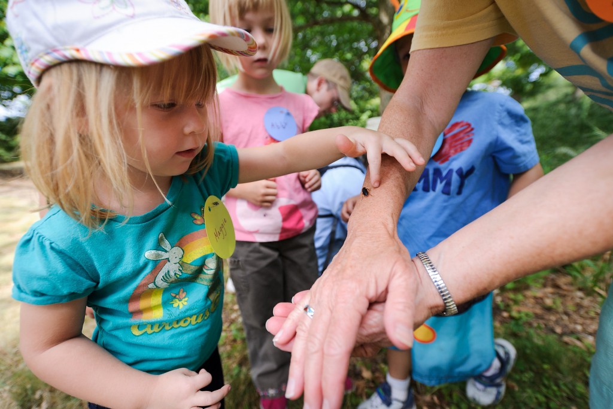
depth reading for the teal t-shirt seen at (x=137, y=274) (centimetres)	48.7
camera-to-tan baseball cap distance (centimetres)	137.2
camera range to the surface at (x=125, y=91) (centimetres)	41.2
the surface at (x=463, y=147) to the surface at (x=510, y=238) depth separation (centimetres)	32.2
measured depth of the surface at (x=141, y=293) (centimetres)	49.7
